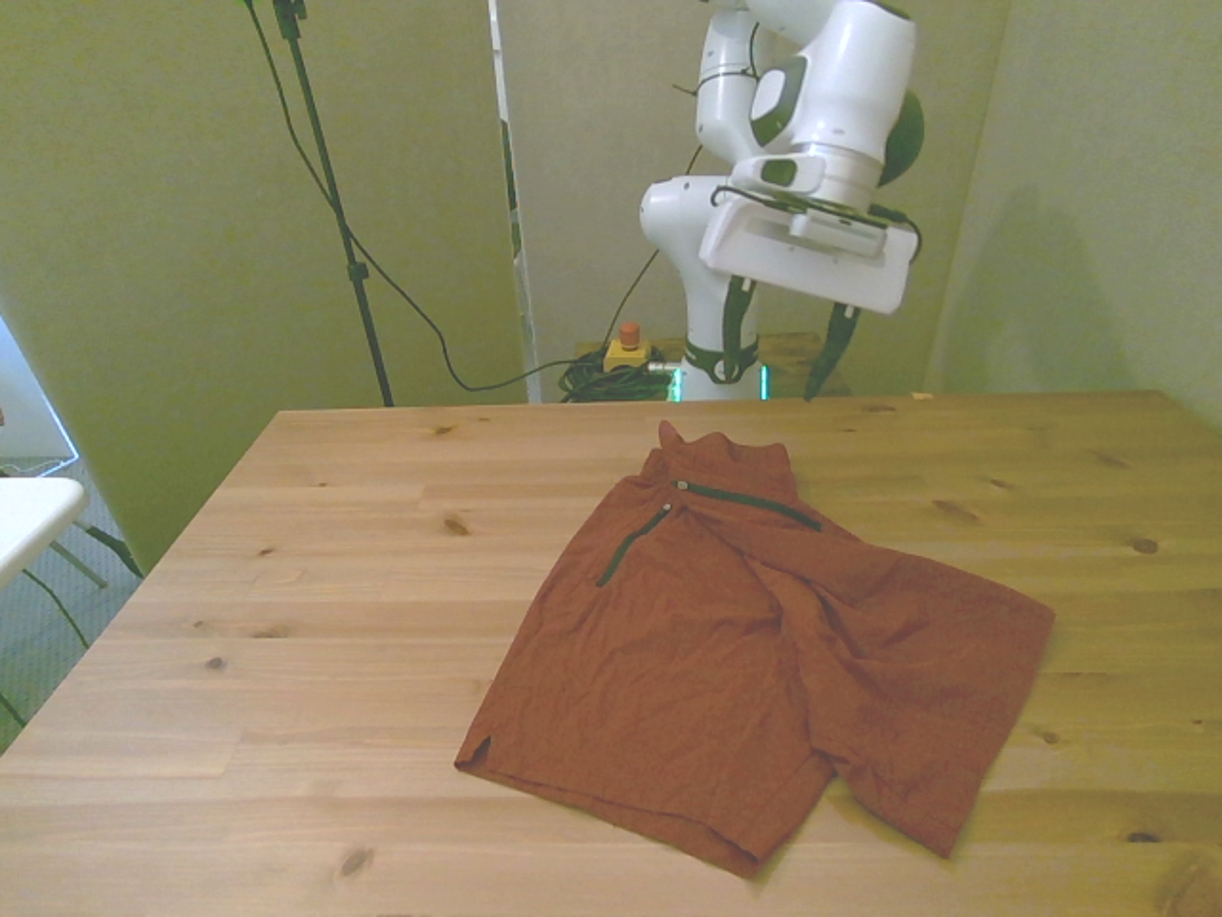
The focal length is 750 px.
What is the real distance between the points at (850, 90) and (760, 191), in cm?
11.0
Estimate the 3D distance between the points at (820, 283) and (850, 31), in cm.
21.3
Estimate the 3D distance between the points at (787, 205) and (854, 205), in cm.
5.8
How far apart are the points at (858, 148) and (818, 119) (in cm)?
4.8
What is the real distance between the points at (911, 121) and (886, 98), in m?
0.14
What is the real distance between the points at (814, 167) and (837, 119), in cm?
4.5
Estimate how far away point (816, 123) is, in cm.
66.9
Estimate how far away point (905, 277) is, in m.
0.71
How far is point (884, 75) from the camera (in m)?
0.64
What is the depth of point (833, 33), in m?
0.67
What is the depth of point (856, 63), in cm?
63.9
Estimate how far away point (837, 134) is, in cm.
65.3
